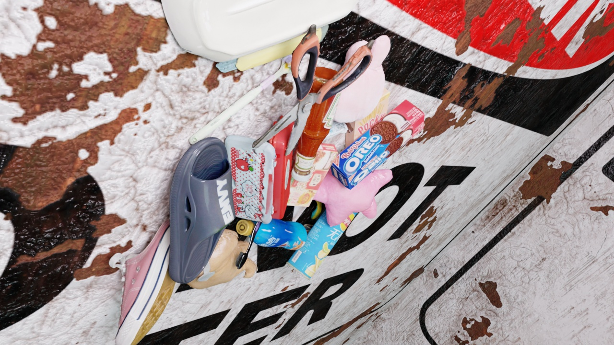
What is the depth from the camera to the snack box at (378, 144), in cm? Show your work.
Opposite edges: (337, 178), (419, 109)
Actual size across the line of sight ≈ 21.5 cm
Size in pixels = √((419 - 337)² + (178 - 109)²) = 107 px
Focal length ≈ 440 px
Depth = focal length × actual size / size in pixels = 440 × 21.5 / 107 = 88.4 cm
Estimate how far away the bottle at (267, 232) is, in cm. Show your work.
Opposite edges: (235, 229), (306, 237)
Actual size across the line of sight ≈ 15.1 cm
Size in pixels = √((306 - 235)² + (237 - 229)²) = 71 px
Depth = focal length × actual size / size in pixels = 440 × 15.1 / 71 = 93.6 cm
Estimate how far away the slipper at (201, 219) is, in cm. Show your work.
Opposite edges: (198, 141), (196, 277)
Actual size across the line of sight ≈ 21.0 cm
Size in pixels = √((198 - 196)² + (277 - 141)²) = 136 px
Depth = focal length × actual size / size in pixels = 440 × 21.0 / 136 = 67.9 cm
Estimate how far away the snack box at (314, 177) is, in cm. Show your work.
Opposite edges: (327, 143), (292, 205)
Actual size across the line of sight ≈ 13.9 cm
Size in pixels = √((327 - 292)² + (205 - 143)²) = 71 px
Depth = focal length × actual size / size in pixels = 440 × 13.9 / 71 = 86.1 cm
